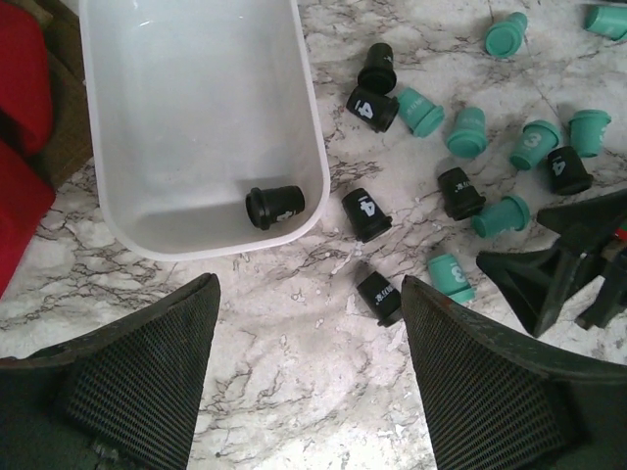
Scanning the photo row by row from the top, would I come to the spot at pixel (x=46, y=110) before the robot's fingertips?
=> Yes.
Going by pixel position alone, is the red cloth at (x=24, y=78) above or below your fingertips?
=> Above.
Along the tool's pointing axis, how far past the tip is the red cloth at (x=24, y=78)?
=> 18.2 cm.
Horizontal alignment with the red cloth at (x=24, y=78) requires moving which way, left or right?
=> Left.
